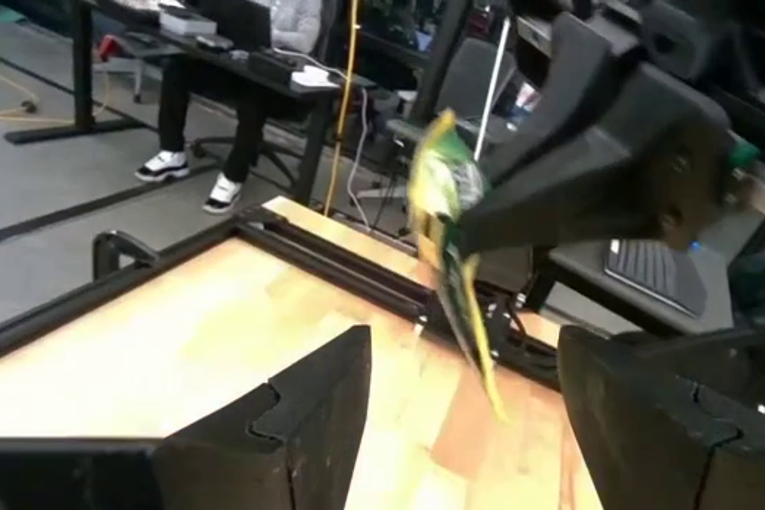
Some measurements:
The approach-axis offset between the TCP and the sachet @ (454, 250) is four centimetres.
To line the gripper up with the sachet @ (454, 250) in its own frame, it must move one centimetre up.
